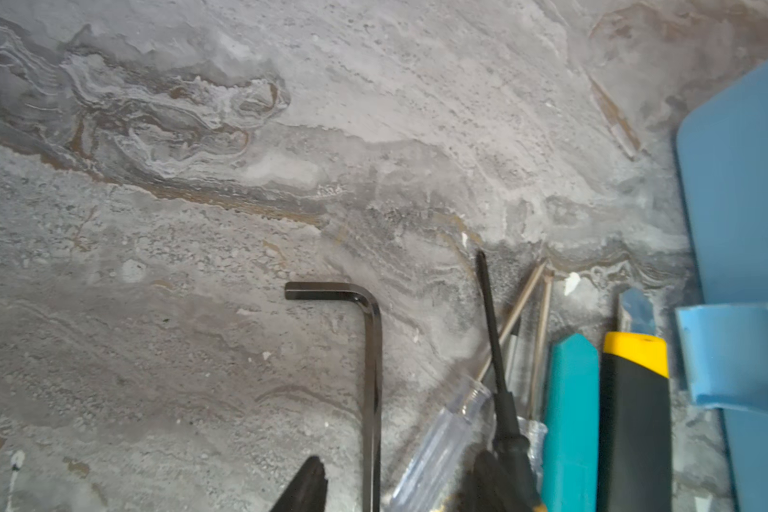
To bring the black-shafted screwdriver seen at [495, 351] into line with the stationary gripper, toward which side of the picture should it be moved? left
Tell me which is closer to the gripper's fingertips, the yellow-and-black cutter seen at [634, 440] or the teal cutter seen at [569, 440]. teal cutter
To open up space between the gripper and the black hex key seen at [371, 390], which way should the gripper move sideways? right
Along the gripper's pointing axis, does a displacement of 3.2 inches leave the fingertips short of the plane level with the black-shafted screwdriver seen at [495, 351]? no
In the picture, does the path from the black-shafted screwdriver seen at [495, 351] to the teal cutter seen at [569, 440] go down or up? down
